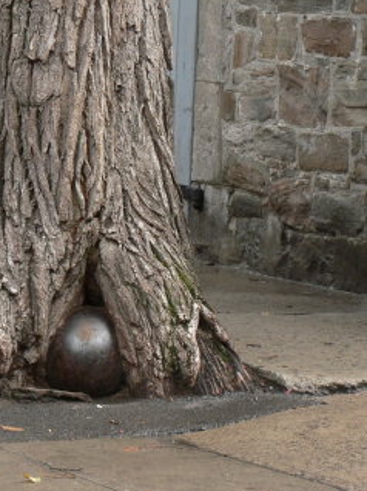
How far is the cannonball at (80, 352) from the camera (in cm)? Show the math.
Endpoints: (91, 307), (91, 397)
True size ≈ 33.9 cm
Size in the image = 397 − 307 = 90 px
Focal length ≈ 1680 px
Depth = focal length × true size ÷ size in the image = 1680 × 33.9 ÷ 90 = 632.8 cm
